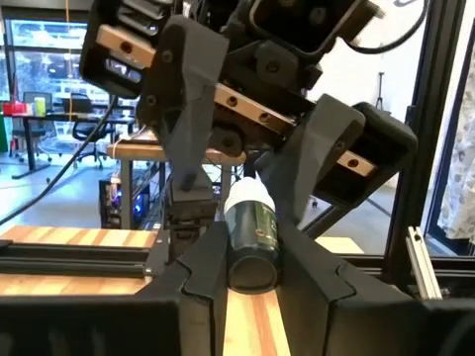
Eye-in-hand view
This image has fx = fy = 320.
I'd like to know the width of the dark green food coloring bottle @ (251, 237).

1.4 cm

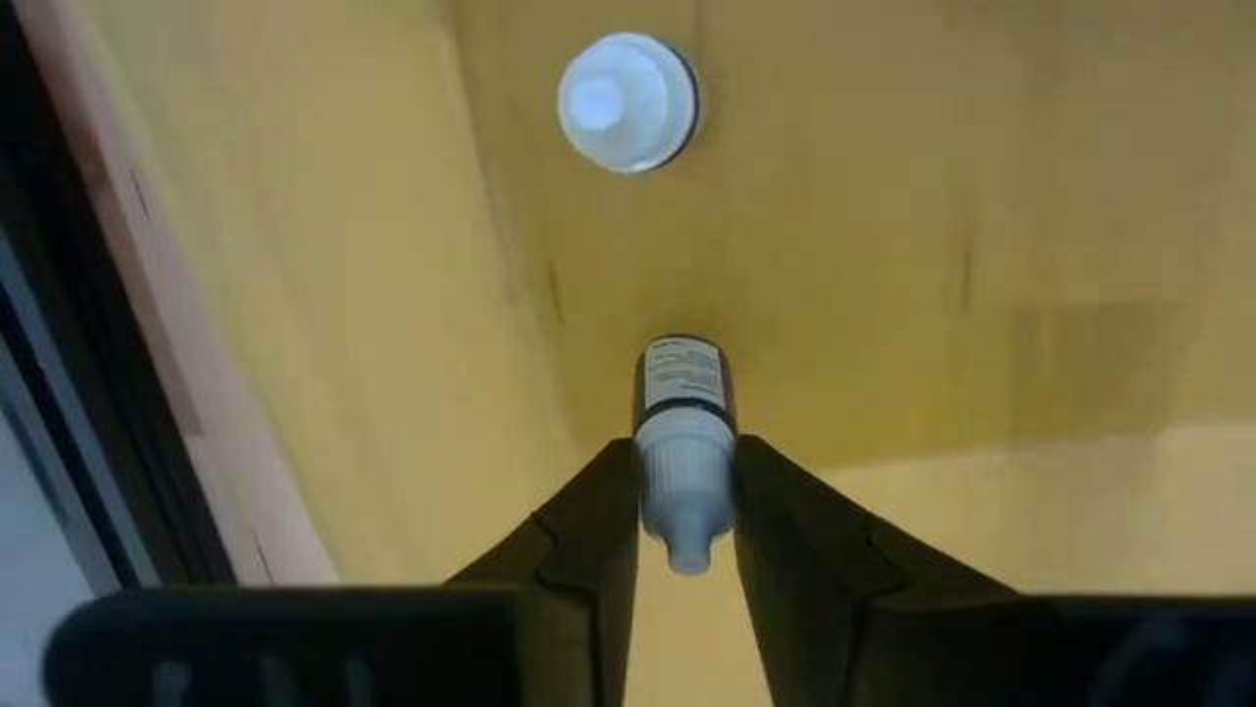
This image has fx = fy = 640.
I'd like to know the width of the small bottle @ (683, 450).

1.5 cm

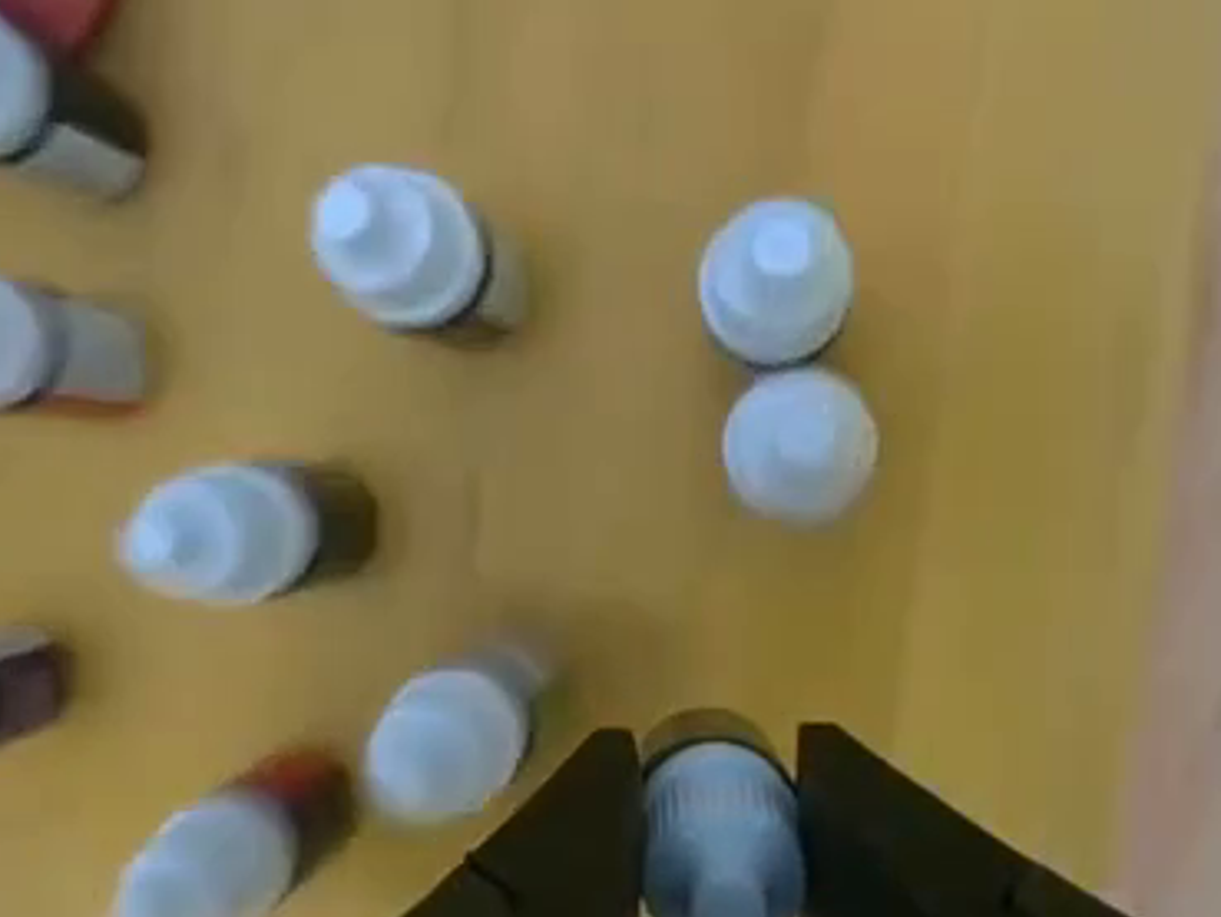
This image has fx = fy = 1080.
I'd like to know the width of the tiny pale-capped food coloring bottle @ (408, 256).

1.8 cm

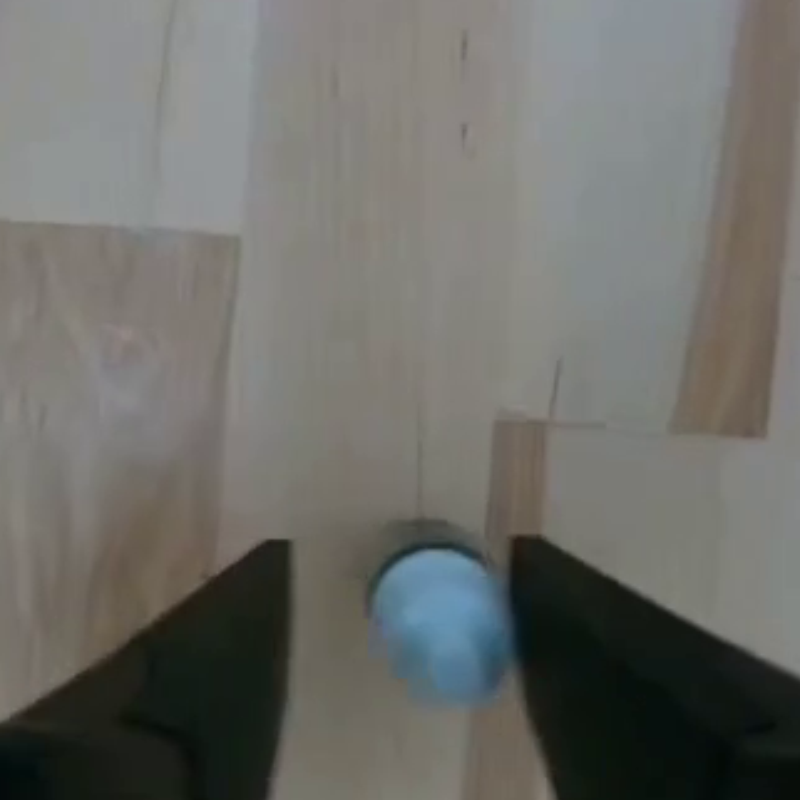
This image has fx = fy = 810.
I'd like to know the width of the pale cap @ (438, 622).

1.5 cm

